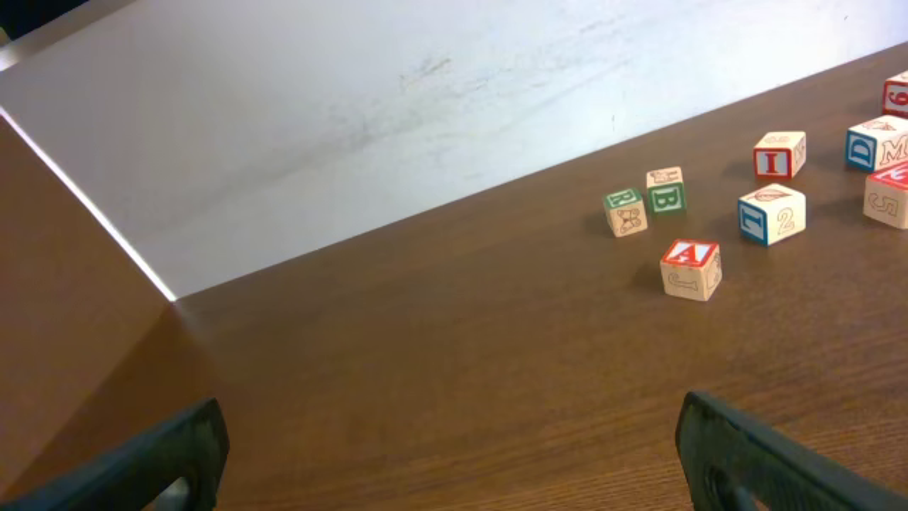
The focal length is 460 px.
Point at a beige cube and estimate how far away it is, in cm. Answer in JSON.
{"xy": [691, 260], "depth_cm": 31.5}
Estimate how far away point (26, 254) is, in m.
0.54
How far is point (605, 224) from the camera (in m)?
0.45
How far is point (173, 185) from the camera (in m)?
0.62
